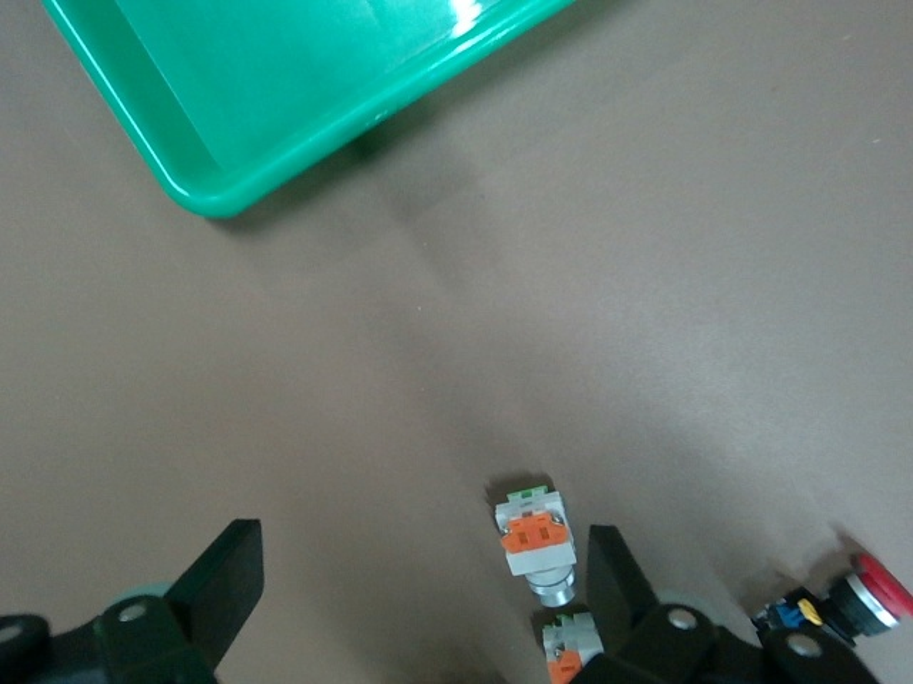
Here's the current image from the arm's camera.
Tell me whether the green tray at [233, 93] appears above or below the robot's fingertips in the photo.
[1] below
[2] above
[2] above
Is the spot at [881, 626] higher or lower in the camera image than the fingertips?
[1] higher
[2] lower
[2] lower
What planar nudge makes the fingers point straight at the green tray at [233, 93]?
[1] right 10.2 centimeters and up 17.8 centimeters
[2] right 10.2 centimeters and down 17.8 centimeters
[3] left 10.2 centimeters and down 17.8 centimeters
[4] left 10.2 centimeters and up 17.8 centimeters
[4] left 10.2 centimeters and up 17.8 centimeters
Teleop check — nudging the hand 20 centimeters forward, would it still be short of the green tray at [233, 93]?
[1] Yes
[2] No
[2] No
